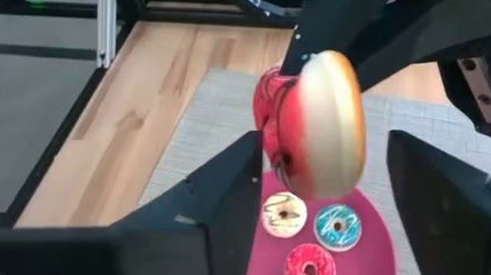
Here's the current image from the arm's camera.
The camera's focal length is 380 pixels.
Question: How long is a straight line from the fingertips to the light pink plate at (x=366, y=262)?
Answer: 0.319 meters.

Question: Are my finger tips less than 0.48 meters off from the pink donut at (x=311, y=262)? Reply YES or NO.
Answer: YES.

